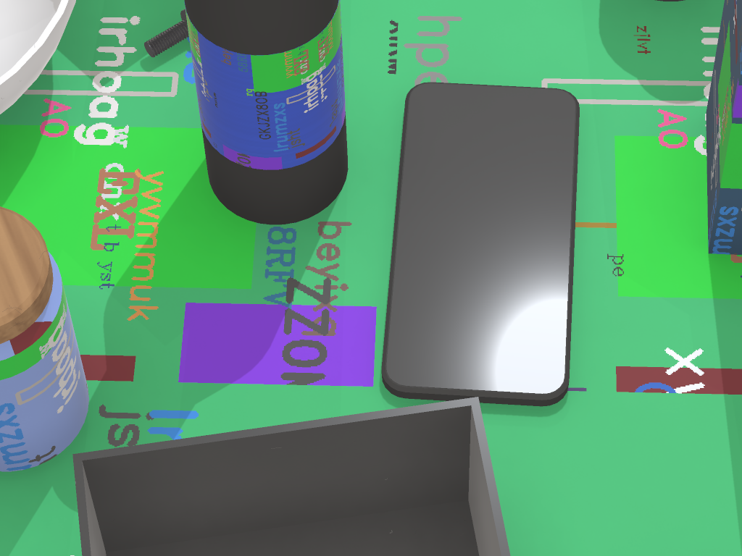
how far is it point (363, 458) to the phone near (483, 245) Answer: 13.6 centimetres
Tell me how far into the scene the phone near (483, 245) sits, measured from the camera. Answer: 97.8 centimetres
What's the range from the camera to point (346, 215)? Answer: 99.7 centimetres
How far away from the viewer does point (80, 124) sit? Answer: 102.6 centimetres
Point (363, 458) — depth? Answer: 87.9 centimetres
